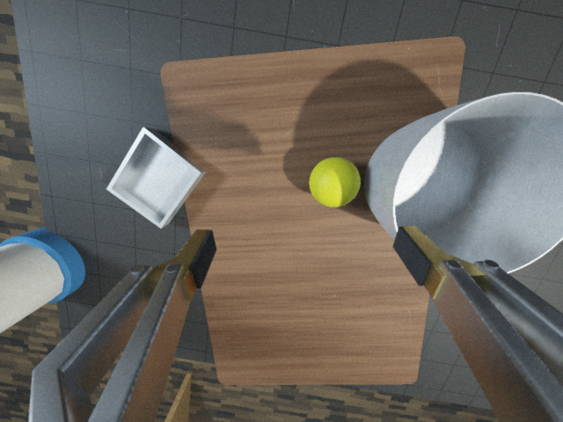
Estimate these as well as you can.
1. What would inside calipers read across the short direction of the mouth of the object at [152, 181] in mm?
59
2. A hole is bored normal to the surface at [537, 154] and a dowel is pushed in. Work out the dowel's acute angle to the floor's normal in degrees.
87
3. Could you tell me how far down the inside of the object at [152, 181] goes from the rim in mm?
12
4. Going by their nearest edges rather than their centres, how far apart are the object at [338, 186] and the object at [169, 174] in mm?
108
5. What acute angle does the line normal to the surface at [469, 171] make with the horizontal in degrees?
90
